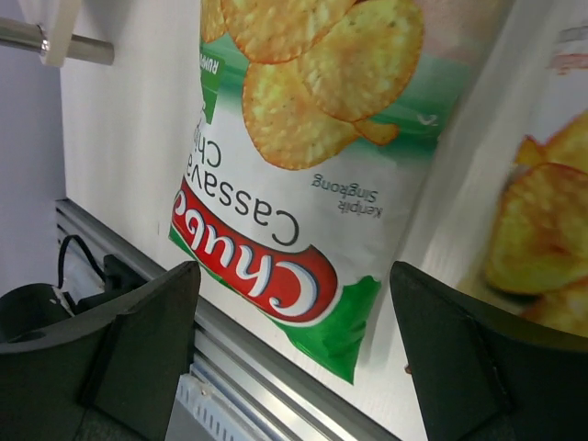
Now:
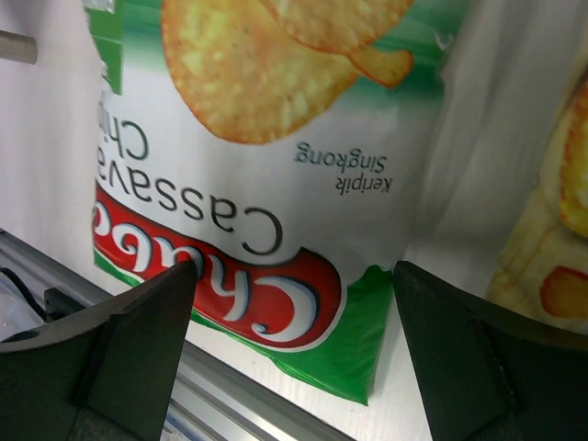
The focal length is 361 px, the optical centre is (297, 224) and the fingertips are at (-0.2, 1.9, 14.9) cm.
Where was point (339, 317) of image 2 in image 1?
[333, 306]
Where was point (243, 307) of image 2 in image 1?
[264, 283]
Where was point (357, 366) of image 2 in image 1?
[343, 348]
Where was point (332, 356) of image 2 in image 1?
[324, 336]
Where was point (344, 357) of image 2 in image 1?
[334, 339]
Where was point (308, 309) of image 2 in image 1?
[310, 292]
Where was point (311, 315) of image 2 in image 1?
[312, 298]
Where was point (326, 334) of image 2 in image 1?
[322, 317]
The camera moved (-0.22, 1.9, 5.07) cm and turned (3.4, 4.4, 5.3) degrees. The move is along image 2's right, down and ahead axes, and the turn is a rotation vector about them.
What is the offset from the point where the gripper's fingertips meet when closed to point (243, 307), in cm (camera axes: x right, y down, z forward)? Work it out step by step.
Same point in image 1: (264, 283)
Lens distortion: small
Without the rotation = (264, 283) rotated by (-3.4, -4.4, -5.3) degrees = (242, 310)
Parallax in y = 310 − 307 = 3 px, too small to triangulate
Depth by eye ≈ 14.0 cm
Right of the camera = (x − centre x) × depth ÷ focal length = (243 − 297) × 14.0 ÷ 361 = -2.1 cm
Down from the camera = (y − centre y) × depth ÷ focal length = (307 − 224) × 14.0 ÷ 361 = 3.2 cm
From the fingertips = (right, down, depth) − fingertips = (-2.1, 3.2, 14.0) − (-0.2, 1.9, 14.9) = (-1.9, 1.3, -0.9) cm
Between the fingers? yes
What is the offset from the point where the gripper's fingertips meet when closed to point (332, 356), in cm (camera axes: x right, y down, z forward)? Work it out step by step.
Same point in image 1: (324, 336)
Lens distortion: too large to triangulate
Depth by eye ≈ 14.7 cm
Right of the camera = (x − centre x) × depth ÷ focal length = (332 − 297) × 14.7 ÷ 361 = 1.4 cm
Down from the camera = (y − centre y) × depth ÷ focal length = (356 − 224) × 14.7 ÷ 361 = 5.4 cm
From the fingertips = (right, down, depth) − fingertips = (1.4, 5.4, 14.7) − (-0.2, 1.9, 14.9) = (1.6, 3.5, -0.2) cm
Between the fingers? no
